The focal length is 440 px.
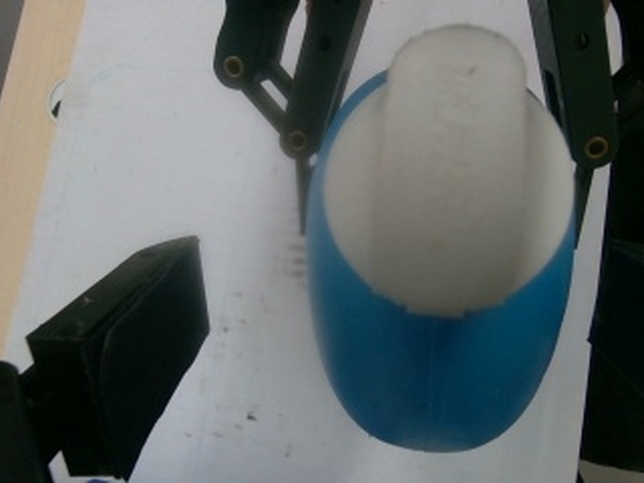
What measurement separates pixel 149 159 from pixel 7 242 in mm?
175

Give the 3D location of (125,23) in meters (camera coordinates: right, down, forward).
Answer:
(-0.192, -0.214, 0.442)

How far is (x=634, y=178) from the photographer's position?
16.15 inches

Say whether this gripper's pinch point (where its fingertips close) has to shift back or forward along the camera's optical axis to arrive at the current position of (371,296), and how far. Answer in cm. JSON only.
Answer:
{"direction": "back", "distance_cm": 5.2}

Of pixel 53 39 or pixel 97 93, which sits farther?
pixel 53 39

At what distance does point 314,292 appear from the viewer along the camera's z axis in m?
0.082

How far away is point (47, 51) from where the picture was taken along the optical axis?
0.480m

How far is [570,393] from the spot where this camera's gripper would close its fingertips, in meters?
0.289

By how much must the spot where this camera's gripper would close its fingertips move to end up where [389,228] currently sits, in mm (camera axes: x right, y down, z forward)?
(-11, -9, -63)

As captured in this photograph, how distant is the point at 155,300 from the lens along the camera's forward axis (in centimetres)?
8.9

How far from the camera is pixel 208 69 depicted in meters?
0.417

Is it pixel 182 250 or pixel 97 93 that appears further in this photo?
pixel 97 93

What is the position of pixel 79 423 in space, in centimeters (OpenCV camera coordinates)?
(-4.0, 3.0, 7.5)

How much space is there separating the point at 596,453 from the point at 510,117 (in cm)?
51.5

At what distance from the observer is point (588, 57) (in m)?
0.079

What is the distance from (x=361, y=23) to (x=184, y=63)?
1.250ft

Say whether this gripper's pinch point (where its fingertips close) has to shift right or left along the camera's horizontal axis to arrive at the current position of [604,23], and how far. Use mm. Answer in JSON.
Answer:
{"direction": "right", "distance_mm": 34}

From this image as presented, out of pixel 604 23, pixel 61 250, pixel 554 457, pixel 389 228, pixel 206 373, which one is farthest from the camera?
pixel 61 250

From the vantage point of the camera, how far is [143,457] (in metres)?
0.382

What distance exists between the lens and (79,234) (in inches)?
16.65

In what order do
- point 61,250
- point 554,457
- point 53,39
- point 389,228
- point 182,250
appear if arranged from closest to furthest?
point 389,228, point 182,250, point 554,457, point 61,250, point 53,39

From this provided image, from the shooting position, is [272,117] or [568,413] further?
[568,413]

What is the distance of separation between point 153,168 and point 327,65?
0.362 m

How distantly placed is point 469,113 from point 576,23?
5.4 centimetres

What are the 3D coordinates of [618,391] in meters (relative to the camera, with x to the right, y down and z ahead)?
(0.285, 0.144, 0.397)

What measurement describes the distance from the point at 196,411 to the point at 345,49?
360 millimetres

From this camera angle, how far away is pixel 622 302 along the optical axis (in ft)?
0.293
